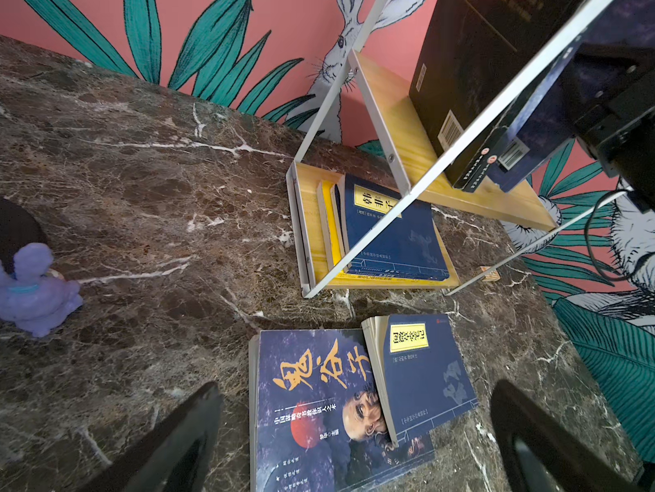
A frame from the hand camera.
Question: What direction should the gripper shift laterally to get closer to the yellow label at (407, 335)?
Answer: right

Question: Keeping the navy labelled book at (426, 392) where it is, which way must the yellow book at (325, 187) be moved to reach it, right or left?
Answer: right

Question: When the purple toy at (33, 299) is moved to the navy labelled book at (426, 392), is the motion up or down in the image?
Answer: down

